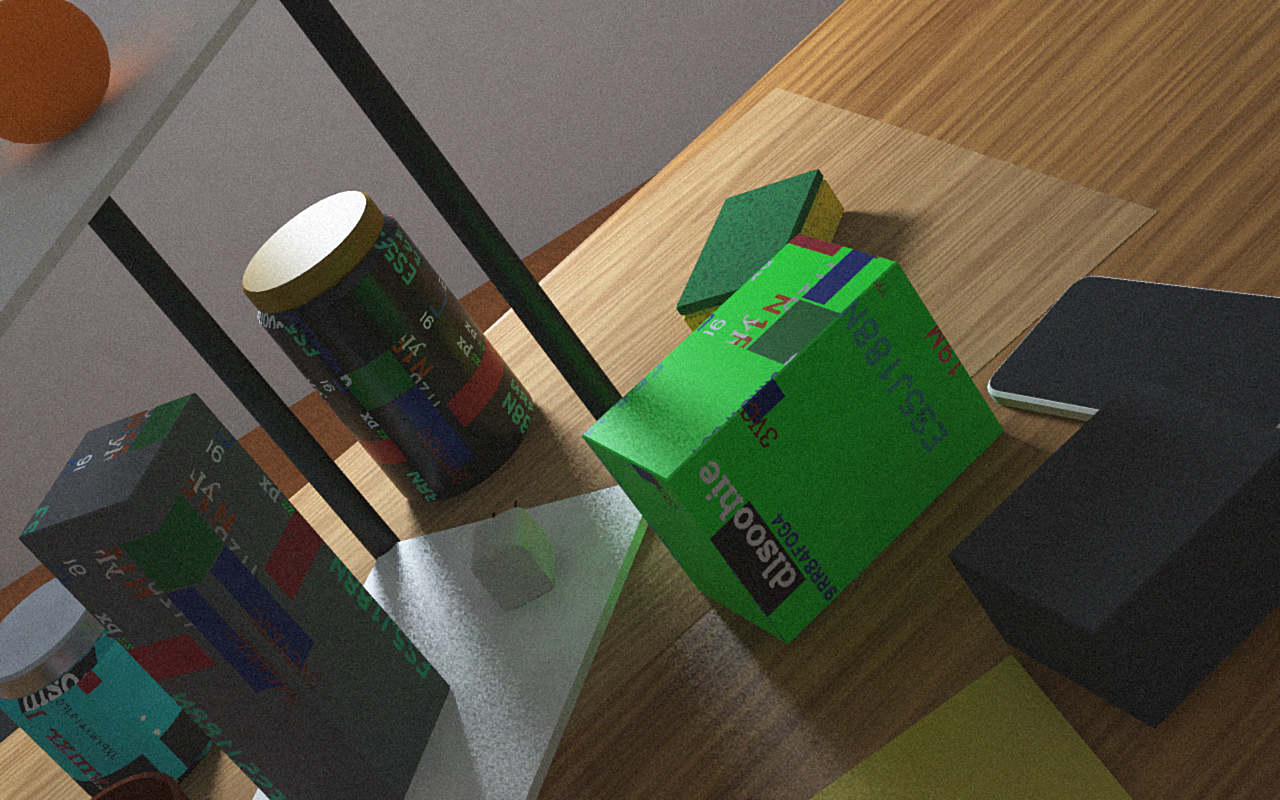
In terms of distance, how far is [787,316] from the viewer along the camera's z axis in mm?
894

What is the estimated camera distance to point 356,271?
1.08 meters

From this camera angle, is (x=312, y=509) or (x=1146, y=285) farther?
(x=312, y=509)

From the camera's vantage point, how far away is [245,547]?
91.4 cm

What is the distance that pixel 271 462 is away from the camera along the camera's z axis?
3538 millimetres

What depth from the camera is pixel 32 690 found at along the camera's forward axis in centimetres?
104.4

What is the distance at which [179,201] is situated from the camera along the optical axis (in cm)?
346.7

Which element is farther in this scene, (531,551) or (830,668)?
(531,551)

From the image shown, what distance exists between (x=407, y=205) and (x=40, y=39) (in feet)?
8.85

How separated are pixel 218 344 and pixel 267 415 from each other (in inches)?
1.79

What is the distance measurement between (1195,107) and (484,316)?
2524 mm

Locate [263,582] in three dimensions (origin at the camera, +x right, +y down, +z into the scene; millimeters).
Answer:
(-158, 77, 918)

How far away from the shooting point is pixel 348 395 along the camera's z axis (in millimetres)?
1112

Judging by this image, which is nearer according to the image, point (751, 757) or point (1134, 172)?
point (751, 757)

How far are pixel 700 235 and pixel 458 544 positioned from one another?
24.1cm

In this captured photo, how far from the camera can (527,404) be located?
1160mm

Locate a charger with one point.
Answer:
(513, 558)

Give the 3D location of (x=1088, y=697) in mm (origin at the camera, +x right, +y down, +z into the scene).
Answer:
(160, 106, 778)
